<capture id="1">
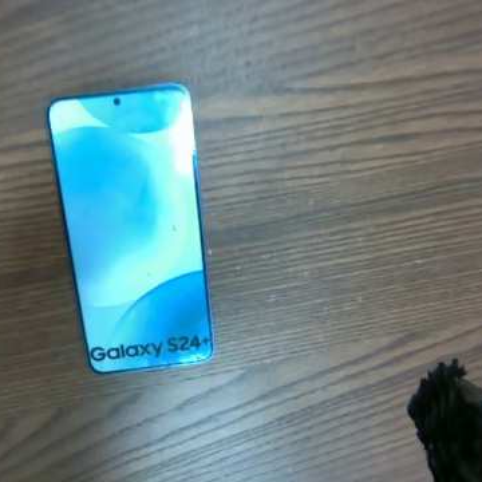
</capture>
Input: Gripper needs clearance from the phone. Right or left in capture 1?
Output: right
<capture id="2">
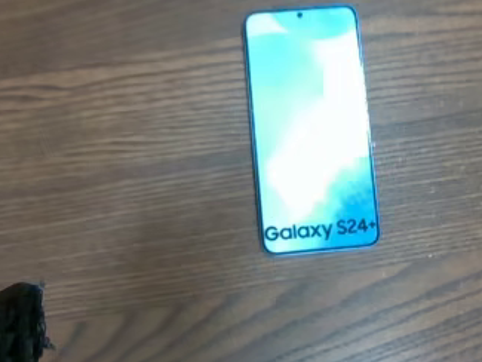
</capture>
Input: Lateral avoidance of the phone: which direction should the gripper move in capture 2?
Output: left
